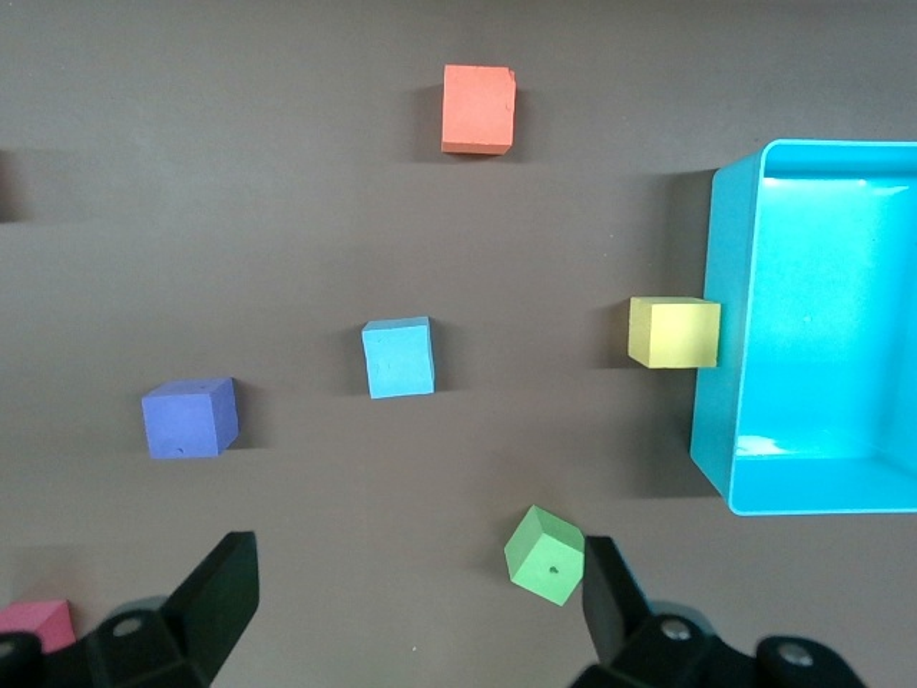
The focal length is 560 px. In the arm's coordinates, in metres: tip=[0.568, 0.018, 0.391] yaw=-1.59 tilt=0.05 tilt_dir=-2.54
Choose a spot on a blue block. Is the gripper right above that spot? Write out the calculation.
Blue block: pixel (189, 414)
Spot straight below the gripper: (434, 343)
Error right in the image ≈ -0.221 m
Error up in the image ≈ -0.052 m
Image right, in the arm's axes = (cos(yaw), sin(yaw)) = (cos(-1.59), sin(-1.59)) = (-0.019, -1.000)
Image up, in the arm's axes = (-sin(yaw), cos(yaw)) = (1.000, -0.019)
Move = error right × image right + error up × image up = -0.221 × (-0.019, -1.000) + (-0.052) × (1.000, -0.019) = (-0.048, 0.222) m
Target = tip + move = (0.568, 0.018) + (-0.048, 0.222) = (0.520, 0.240) m
Distance to move = √((-0.048)² + 0.222²) = 0.227 m
Lined up (within 0.02 m)? 0.227 ≥ 0.02, so no
